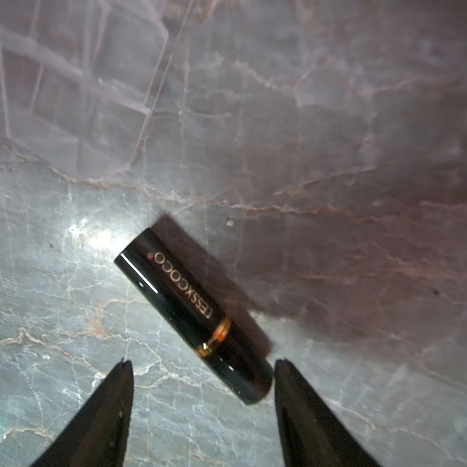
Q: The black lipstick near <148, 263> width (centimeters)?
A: Roughly 1.9 cm.
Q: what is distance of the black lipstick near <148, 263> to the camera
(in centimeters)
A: Close to 10.2 cm.
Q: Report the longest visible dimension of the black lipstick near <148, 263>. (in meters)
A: Around 0.079 m long.
